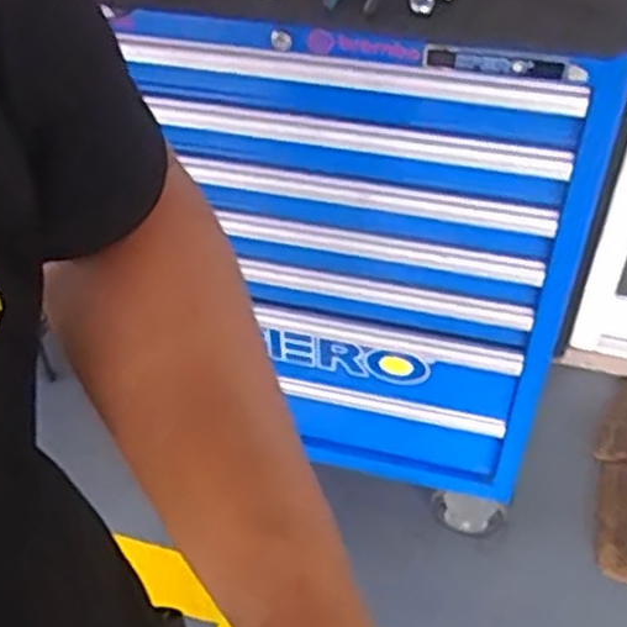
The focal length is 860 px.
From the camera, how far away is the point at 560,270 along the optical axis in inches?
39.22

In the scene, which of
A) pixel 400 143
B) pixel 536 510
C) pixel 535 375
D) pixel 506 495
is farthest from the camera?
pixel 536 510

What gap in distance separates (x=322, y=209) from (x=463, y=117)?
0.693ft

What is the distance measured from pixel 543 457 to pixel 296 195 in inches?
31.51

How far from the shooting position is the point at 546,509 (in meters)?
1.518

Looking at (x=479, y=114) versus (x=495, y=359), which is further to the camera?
(x=495, y=359)

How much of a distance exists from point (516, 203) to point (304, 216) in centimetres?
24.7

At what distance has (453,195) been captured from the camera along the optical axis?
95.1 cm

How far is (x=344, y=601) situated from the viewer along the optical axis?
28.9 centimetres

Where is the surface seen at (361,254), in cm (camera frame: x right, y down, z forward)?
(5.7, -7.1, 104.8)

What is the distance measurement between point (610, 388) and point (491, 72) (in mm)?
968

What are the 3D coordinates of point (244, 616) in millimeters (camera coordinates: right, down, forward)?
(-24, 107, 302)

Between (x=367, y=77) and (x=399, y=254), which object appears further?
(x=399, y=254)

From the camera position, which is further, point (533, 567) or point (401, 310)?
point (533, 567)

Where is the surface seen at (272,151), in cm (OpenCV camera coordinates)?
(-4.7, -18.3, 97.9)

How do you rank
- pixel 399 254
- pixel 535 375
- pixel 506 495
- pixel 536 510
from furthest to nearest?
pixel 536 510
pixel 506 495
pixel 535 375
pixel 399 254

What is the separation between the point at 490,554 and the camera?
150.2 cm

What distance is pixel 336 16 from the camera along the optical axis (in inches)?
33.14

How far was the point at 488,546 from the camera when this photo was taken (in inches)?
59.06

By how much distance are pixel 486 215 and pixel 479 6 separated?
219mm

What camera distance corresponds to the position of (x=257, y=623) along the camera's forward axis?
0.967ft

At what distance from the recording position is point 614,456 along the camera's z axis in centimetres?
154.7

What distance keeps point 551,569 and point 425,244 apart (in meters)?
0.741
